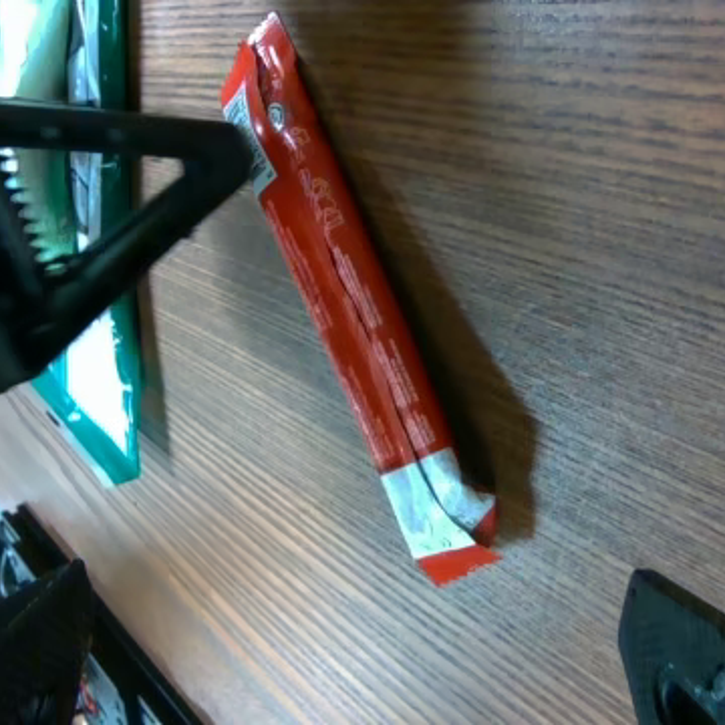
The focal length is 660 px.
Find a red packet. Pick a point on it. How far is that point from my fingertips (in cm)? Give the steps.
Where the fingertips would meet: at (354, 600), depth ≈ 9.5 cm
Red packet: at (446, 512), depth ≈ 15.3 cm
Forward = object depth − fingertip depth = 15.3 − 9.5 = 5.8 cm
Right of the fingertips ≈ 2.1 cm
Down from the fingertips ≈ 0.1 cm
Distance = √(forward² + right² + down²) = √(5.8² + 2.1² + 0.1²) = 6.2 cm
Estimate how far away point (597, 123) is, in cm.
11.9
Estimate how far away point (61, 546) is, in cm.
52.5
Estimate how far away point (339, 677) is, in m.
0.253
